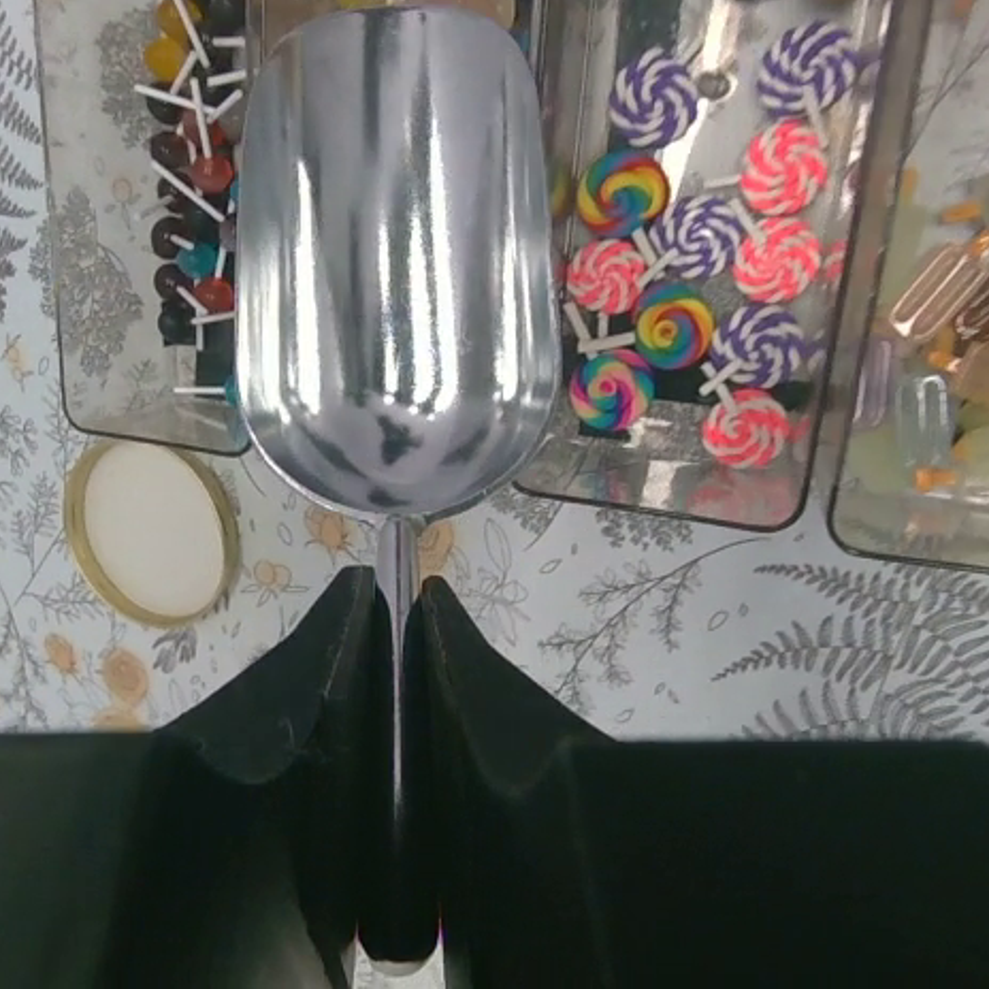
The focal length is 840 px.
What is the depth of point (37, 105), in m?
0.333
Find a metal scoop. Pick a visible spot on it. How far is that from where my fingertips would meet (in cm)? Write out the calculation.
Where the fingertips would meet: pixel (393, 586), depth ≈ 14.9 cm
Metal scoop: pixel (397, 290), depth ≈ 12.5 cm
Ahead = object depth - fingertip depth = 12.5 - 14.9 = -2.4 cm
Right of the fingertips ≈ 0.1 cm
Down from the fingertips ≈ -4.7 cm
Straight-line distance = √(ahead² + right² + down²) = √((-2.4)² + 0.1² + (-4.7)²) = 5.3 cm
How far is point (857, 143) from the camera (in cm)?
23.2
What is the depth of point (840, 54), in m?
0.228
